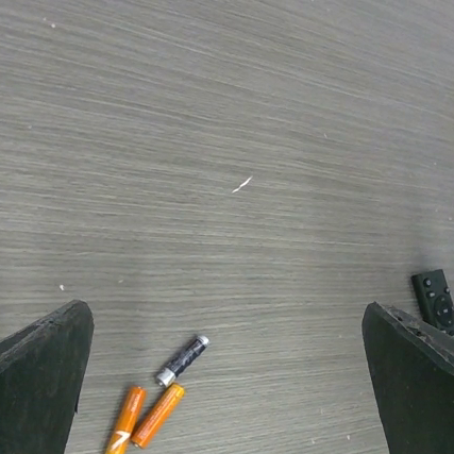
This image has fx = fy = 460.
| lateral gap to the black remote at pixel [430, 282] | 180 millimetres to the right |
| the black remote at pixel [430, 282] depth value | 432 millimetres |
